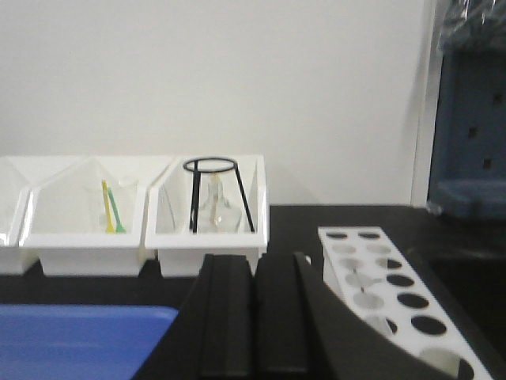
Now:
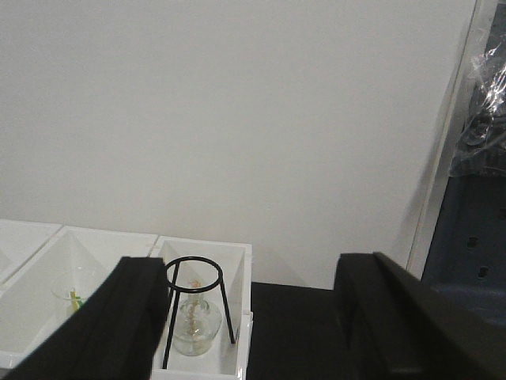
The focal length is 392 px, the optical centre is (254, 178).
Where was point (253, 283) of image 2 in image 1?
[269, 203]
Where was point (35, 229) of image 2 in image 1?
[62, 161]
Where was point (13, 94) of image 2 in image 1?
[33, 41]
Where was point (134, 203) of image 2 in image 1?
[151, 135]
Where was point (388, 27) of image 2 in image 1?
out of view
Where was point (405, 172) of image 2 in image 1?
[401, 75]
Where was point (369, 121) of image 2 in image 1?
[360, 27]
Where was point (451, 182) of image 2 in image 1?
[444, 75]
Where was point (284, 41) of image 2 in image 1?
out of view
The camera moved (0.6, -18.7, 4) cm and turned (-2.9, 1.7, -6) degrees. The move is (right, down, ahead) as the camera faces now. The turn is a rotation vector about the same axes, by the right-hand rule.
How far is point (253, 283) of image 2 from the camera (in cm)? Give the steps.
Same point in image 1: (269, 203)
Lens distortion: small
Corrected for the turn = (269, 203) rotated by (2.9, -1.7, 6) degrees = (256, 184)
Shift in y = 184 - 283 = -99 px
Pixels from centre = 184 - 178 = 6 px
Depth = (focal length * move down - pixels from centre * move ahead) / shift = (392 * (-18.7) - 6 * 4) / (-99) = (-7330.4 - 24) / (-99) = -7354.4 / (-99) = 74.3 cm
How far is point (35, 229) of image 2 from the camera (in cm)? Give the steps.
Same point in image 1: (62, 161)
Lens distortion: small
Corrected for the turn = (62, 161) rotated by (2.9, -1.7, 6) degrees = (50, 120)
Shift in y = 120 - 229 = -109 px
Pixels from centre = 120 - 178 = -58 px
Depth = (focal length * move down - pixels from centre * move ahead) / shift = (392 * (-18.7) - (-58) * 4) / (-109) = (-7330.4 - (-232)) / (-109) = -7098.4 / (-109) = 65.1 cm
